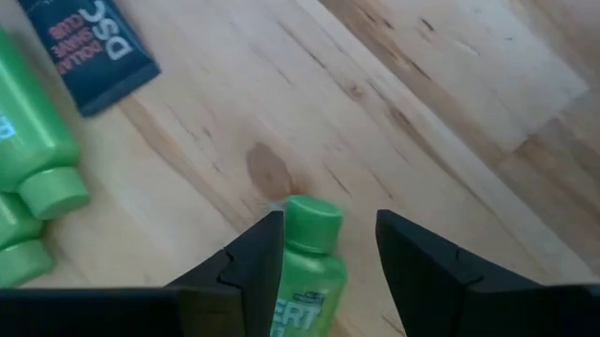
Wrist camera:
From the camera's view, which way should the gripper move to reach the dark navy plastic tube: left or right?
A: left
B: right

A

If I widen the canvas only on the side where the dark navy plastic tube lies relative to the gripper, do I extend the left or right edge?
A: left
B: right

A

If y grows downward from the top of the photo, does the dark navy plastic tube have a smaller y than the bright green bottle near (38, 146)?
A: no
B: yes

B

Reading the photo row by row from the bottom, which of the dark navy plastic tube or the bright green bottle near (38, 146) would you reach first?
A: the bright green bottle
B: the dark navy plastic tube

A

